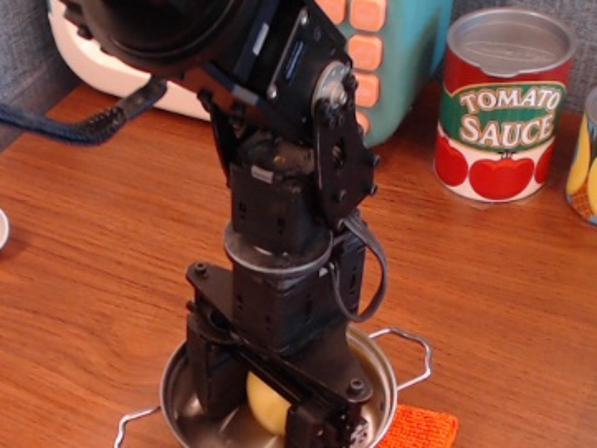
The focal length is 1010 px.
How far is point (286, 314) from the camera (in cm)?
37.5
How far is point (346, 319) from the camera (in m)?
0.403
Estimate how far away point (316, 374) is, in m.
0.380
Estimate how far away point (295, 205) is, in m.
0.340
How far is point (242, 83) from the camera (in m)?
0.282
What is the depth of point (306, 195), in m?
0.341
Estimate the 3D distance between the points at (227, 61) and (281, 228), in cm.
8.8
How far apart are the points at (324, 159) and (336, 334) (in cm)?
9.2
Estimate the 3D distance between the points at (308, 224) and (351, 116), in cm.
4.2
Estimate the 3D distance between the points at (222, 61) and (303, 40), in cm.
3.2
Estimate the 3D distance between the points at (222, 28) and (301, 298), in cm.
14.5
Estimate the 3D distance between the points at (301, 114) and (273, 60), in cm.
2.3
